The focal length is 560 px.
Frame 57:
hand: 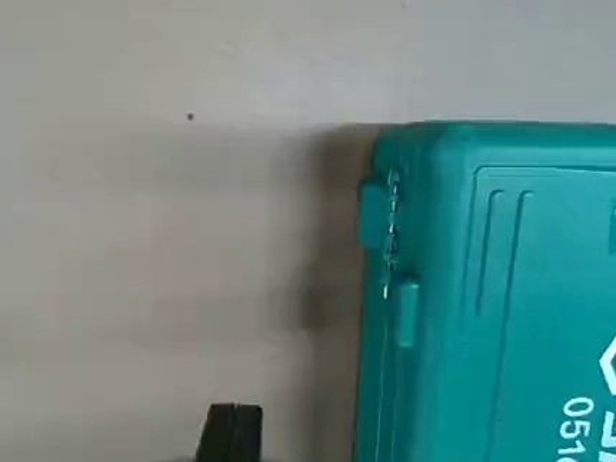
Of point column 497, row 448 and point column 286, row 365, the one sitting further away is point column 286, row 365.
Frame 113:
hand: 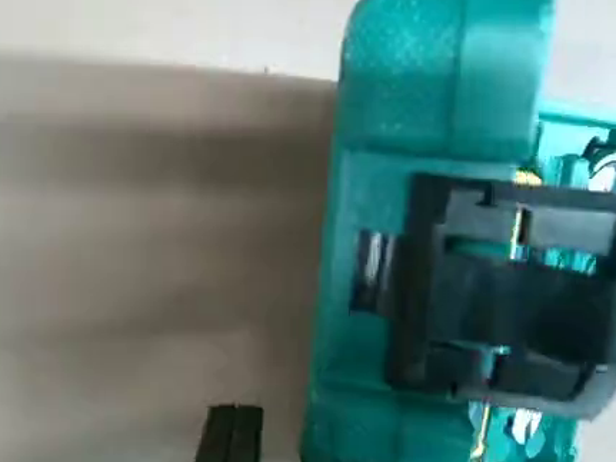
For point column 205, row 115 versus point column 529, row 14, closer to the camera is point column 529, row 14.
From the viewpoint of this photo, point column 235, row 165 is 12.2 inches away.
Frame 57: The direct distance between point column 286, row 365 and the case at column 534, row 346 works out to 5.7 inches.
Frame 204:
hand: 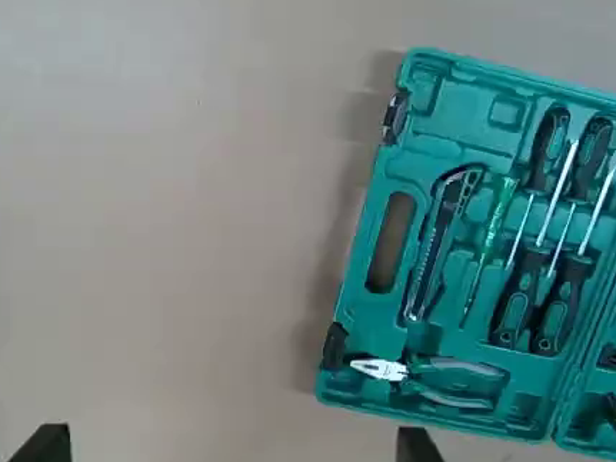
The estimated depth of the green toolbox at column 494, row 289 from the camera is 22.0 inches.
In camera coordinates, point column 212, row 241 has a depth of 21.8 inches.
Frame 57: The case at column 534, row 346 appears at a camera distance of 9.7 inches.
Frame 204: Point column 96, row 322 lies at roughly 22.2 inches from the camera.
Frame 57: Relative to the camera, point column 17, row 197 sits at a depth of 9.9 inches.
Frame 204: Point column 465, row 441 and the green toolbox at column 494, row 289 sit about 7.5 inches from each other.
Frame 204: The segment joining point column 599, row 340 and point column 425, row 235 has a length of 8.2 inches.
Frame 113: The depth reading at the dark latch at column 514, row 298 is 7.1 inches.
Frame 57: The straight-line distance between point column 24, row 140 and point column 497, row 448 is 10.2 inches.
